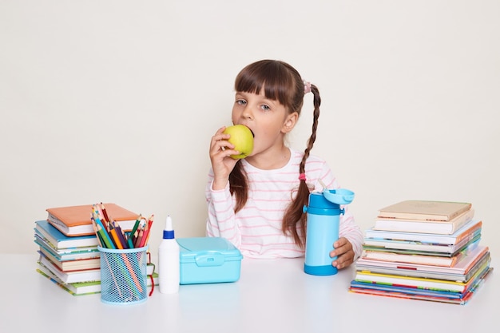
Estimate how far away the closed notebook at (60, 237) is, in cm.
128.4
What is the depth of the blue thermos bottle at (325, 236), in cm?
147.1
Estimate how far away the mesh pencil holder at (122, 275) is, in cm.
120.4
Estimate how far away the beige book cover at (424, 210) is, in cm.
133.6
